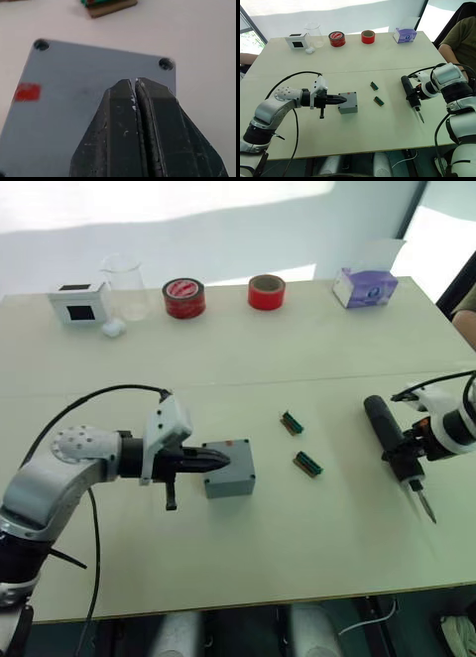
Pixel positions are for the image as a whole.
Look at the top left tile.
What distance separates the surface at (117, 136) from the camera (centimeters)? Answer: It's 6.5 cm away.
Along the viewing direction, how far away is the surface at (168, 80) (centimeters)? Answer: I'd estimate 13.1 cm.
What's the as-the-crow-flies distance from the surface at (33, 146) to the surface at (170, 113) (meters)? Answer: They're about 0.055 m apart.
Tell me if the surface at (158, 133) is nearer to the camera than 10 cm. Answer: yes
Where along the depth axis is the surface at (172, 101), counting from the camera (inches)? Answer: The camera is 3.0 in from the surface at (172, 101).
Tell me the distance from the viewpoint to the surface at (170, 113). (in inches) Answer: Its depth is about 2.8 in.
